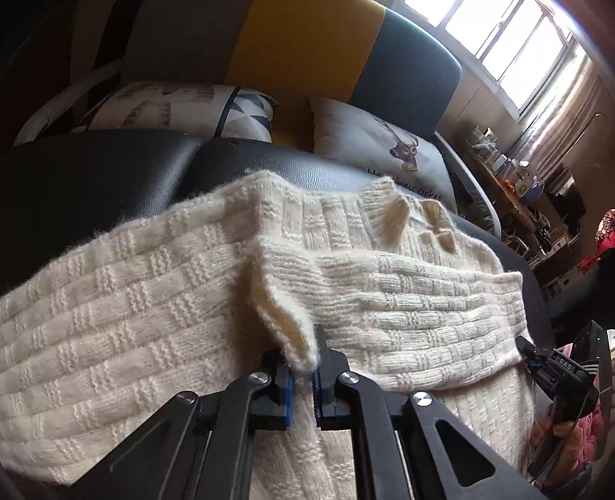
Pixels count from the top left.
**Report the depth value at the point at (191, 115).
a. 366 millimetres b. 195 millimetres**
a.

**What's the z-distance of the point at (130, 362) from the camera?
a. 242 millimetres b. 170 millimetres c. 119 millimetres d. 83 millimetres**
d.

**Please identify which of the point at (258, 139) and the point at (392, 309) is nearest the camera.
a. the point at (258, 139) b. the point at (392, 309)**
b.

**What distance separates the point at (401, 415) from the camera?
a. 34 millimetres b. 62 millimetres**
b.

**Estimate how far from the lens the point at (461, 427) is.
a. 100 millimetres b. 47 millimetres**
b.

